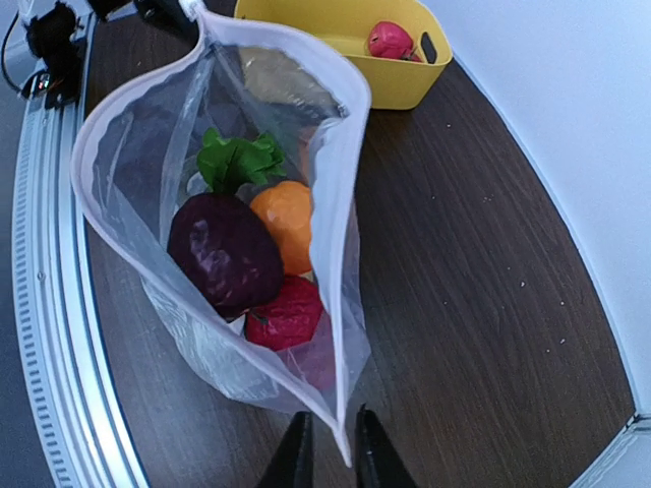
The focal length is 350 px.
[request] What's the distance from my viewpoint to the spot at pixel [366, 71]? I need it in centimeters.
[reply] 41.4 centimeters, roughly.
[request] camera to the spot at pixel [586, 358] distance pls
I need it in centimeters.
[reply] It's roughly 41.6 centimeters from the lens.
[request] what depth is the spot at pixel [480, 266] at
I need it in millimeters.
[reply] Roughly 440 millimeters.
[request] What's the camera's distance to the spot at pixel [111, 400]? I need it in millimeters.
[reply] Depth: 302 millimeters.
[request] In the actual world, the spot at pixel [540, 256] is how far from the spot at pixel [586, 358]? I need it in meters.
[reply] Around 0.184 meters, point to point.
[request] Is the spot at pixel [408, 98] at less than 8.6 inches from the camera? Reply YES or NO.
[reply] NO
